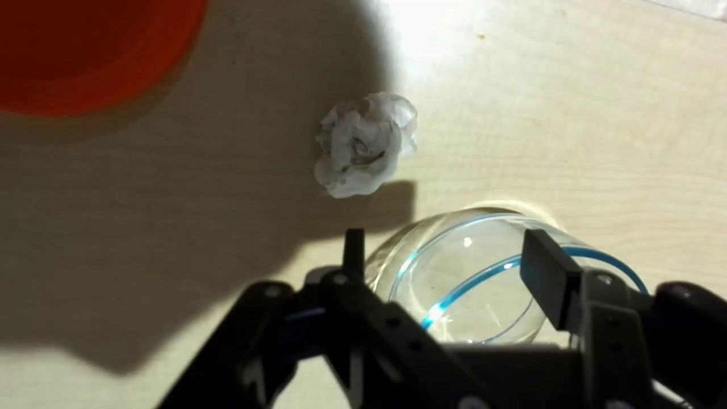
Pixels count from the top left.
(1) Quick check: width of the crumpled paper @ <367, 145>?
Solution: Approx. 5.7 cm.
